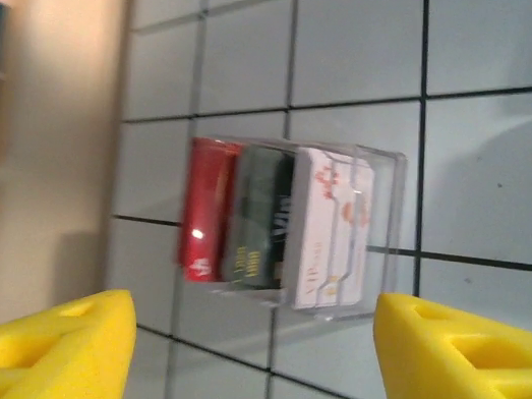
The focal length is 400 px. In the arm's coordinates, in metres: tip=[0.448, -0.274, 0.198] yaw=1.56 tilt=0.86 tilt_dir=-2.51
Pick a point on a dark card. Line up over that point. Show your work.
Dark card: at (260, 221)
Going straight down, the gripper lands at: (427, 268)
Gap right in the picture ≈ -0.082 m
Gap up in the picture ≈ 0.029 m
Picture right, in the arm's axes = (cos(yaw), sin(yaw)) = (cos(1.56), sin(1.56)) = (0.011, 1.000)
Picture up, in the arm's axes = (-sin(yaw), cos(yaw)) = (-1.000, 0.011)
Move = gap right × picture right + gap up × picture up = -0.082 × (0.011, 1.000) + 0.029 × (-1.000, 0.011) = (-0.030, -0.082) m
Target = tip + move = (0.448, -0.274) + (-0.030, -0.082) = (0.418, -0.356) m
Length of the move = √((-0.030)² + (-0.082)²) = 0.087 m
Lined up before moving (within 0.02 m)? 0.087 ≥ 0.02, so no
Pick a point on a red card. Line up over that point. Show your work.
Red card: at (207, 210)
Going straight down, the gripper lands at: (427, 268)
Gap right in the picture ≈ -0.113 m
Gap up in the picture ≈ 0.036 m
Picture right, in the arm's axes = (cos(yaw), sin(yaw)) = (cos(1.56), sin(1.56)) = (0.011, 1.000)
Picture up, in the arm's axes = (-sin(yaw), cos(yaw)) = (-1.000, 0.011)
Move = gap right × picture right + gap up × picture up = -0.113 × (0.011, 1.000) + 0.036 × (-1.000, 0.011) = (-0.037, -0.113) m
Target = tip + move = (0.448, -0.274) + (-0.037, -0.113) = (0.411, -0.387) m
Length of the move = √((-0.037)² + (-0.113)²) = 0.119 m
Lined up before moving (within 0.02 m)? 0.119 ≥ 0.02, so no
